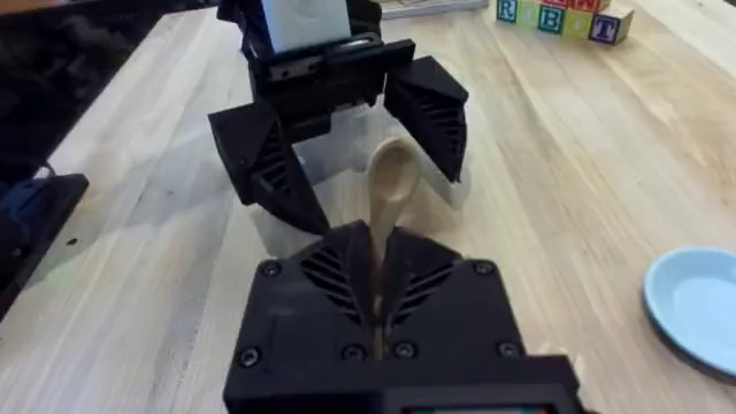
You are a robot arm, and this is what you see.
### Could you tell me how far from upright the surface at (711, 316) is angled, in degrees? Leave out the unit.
88

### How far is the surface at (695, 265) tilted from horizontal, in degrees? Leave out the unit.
29

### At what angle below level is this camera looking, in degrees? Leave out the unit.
45

